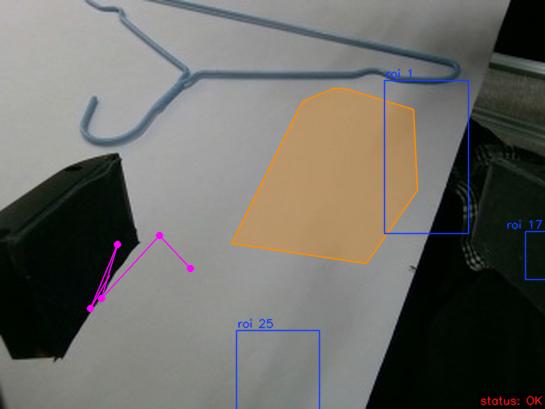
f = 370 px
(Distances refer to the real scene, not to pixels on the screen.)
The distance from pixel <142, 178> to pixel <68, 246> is 17.7 cm.
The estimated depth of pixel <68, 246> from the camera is 7.2 cm.
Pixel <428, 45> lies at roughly 32.2 cm from the camera.
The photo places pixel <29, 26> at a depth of 37.0 cm.
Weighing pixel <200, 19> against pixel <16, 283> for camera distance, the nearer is pixel <16, 283>.
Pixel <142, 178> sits 24.1 cm from the camera.
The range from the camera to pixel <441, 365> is 16.6 cm.
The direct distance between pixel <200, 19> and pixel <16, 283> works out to 36.3 cm.
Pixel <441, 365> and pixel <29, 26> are 45.2 cm apart.
